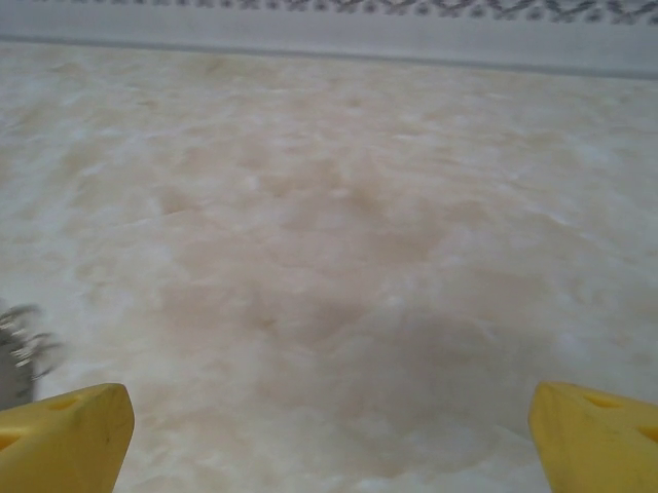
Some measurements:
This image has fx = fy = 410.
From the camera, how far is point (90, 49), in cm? 52.5 centimeters, roughly.
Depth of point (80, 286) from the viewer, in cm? Depth: 30.2 centimeters.
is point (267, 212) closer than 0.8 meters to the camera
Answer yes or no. yes
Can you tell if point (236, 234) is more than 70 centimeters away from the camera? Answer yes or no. no
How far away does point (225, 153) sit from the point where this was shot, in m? About 0.385 meters.
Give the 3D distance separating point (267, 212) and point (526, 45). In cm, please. Approximately 36.2 centimeters.
